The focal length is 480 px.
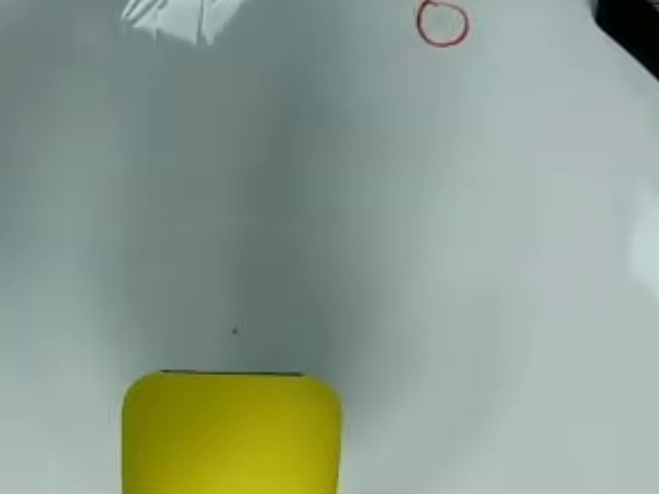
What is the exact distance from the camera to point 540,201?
203 millimetres

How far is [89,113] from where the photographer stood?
0.19 m

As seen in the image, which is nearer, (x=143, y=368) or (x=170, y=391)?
(x=170, y=391)

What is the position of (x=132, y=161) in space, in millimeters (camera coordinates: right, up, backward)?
(-80, 39, -187)

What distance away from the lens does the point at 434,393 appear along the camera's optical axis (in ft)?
0.58

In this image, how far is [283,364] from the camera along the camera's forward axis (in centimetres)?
17.3

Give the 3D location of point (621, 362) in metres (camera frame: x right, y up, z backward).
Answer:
(0.141, -0.043, -0.191)

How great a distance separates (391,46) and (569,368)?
6.43 inches

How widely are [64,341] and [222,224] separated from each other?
0.08m

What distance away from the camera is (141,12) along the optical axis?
0.684 ft

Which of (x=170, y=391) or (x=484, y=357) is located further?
(x=484, y=357)

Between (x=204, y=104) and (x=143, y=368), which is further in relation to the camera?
(x=204, y=104)

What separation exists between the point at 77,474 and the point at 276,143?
6.26 inches

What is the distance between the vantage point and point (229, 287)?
0.585ft

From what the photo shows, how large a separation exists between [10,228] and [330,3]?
18.5 centimetres

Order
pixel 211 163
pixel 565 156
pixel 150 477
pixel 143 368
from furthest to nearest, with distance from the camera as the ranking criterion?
1. pixel 565 156
2. pixel 211 163
3. pixel 143 368
4. pixel 150 477

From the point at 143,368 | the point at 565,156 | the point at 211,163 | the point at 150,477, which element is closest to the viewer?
the point at 150,477

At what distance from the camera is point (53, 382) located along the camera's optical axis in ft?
0.53

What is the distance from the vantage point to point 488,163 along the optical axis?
0.668 ft

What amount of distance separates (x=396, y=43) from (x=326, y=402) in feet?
0.59

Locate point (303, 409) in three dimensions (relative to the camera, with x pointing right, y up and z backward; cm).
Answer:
(-0.5, -3.2, -9.2)

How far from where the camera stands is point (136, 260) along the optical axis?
0.18 m

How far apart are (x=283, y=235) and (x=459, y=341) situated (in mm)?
81
